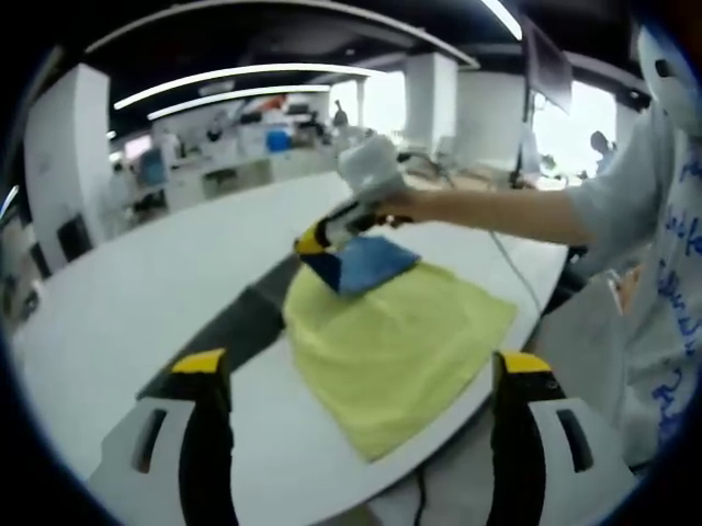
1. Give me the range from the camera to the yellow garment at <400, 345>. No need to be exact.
33 cm.
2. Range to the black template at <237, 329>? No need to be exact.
34 cm.
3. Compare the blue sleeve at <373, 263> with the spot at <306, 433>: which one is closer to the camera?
The spot at <306, 433>.
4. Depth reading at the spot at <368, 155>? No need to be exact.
25 cm.
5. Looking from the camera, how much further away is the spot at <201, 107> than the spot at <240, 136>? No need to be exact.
213 cm.
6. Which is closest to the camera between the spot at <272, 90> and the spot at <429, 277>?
The spot at <429, 277>.
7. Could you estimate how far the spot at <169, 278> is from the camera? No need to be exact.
44 cm.
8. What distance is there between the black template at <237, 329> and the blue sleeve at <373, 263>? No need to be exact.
31 cm.
